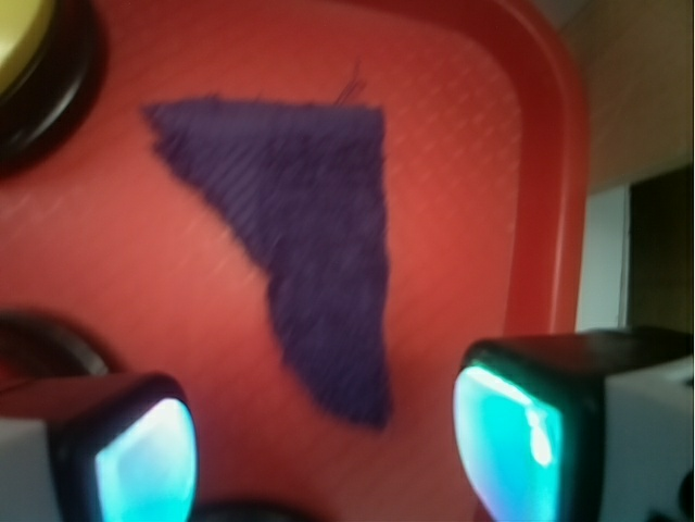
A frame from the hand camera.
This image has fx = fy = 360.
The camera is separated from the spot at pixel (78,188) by 12.3 cm.
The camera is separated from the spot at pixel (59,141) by 12.2 cm.
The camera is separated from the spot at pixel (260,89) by 13.5 cm.
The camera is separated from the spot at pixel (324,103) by 13.7 cm.
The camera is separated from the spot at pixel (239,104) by 13.2 cm.
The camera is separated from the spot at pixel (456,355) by 13.7 cm.
